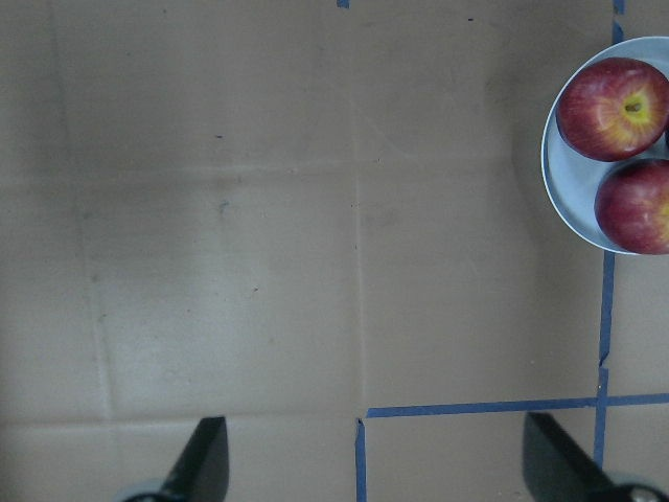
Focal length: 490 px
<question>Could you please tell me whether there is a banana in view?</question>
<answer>No, there isn't.</answer>
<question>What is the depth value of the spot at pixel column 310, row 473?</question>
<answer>48.8cm</answer>
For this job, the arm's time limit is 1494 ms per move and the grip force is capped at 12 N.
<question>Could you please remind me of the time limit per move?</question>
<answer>1494 ms</answer>
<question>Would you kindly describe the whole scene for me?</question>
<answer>The camera looks down on a mostly empty brown surface with faint creases and some strips of tape. A round dish holding fruit sits at the right edge, partly cut off by the frame. Two dark gripper fingers are visible along the bottom.</answer>
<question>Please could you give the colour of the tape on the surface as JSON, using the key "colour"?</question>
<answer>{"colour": "blue"}</answer>
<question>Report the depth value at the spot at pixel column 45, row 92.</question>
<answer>41.9cm</answer>
